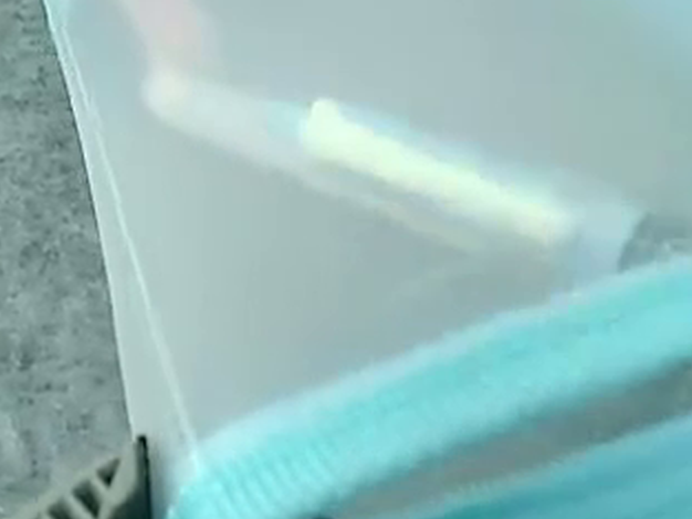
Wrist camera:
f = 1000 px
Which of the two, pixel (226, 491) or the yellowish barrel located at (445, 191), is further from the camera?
the yellowish barrel located at (445, 191)
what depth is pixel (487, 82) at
209 mm
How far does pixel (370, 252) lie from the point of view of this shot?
181 mm
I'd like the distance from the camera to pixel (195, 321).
157 mm
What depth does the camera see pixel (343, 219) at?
186 mm
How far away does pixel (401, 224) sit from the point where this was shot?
188 mm
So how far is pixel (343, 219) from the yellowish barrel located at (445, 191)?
20 mm
